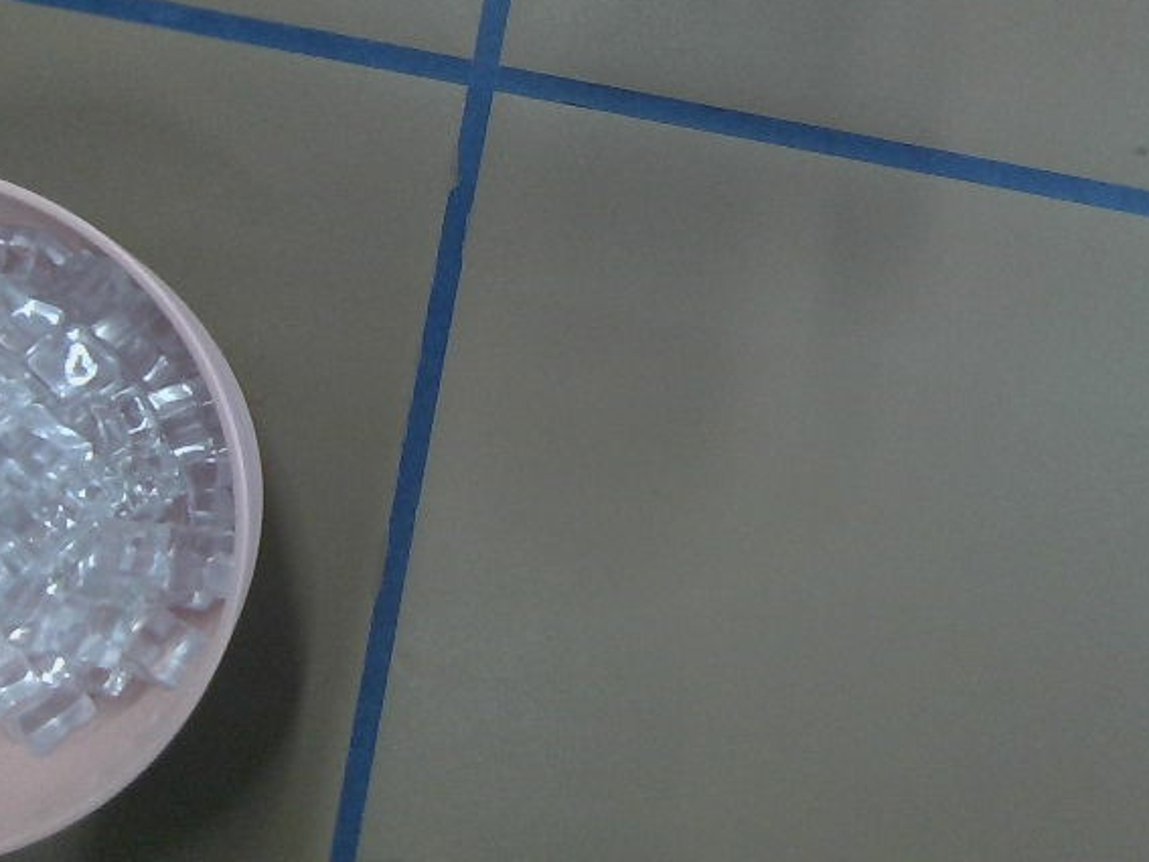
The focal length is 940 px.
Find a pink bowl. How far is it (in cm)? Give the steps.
Pixel: (244, 477)
Endpoints: (111, 242), (111, 800)
Size in pixels = 800 - 242 = 558 px
True size: about 15.8 cm
Distance = focal length * true size / size in pixels = 940 * 15.8 / 558 = 26.6 cm
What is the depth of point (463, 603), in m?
0.37
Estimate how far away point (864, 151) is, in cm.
36.8
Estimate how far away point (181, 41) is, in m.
0.35
